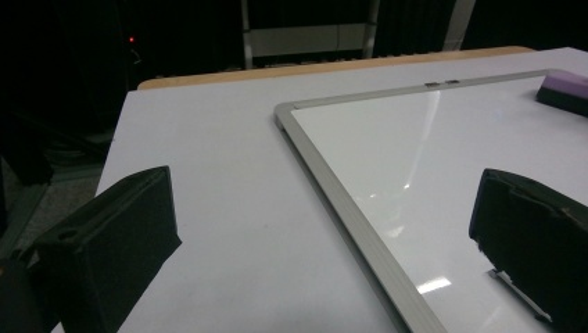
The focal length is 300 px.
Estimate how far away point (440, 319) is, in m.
0.157
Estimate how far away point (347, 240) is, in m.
0.203
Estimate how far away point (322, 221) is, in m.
0.218
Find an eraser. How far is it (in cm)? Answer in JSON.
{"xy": [562, 93], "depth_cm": 34.7}
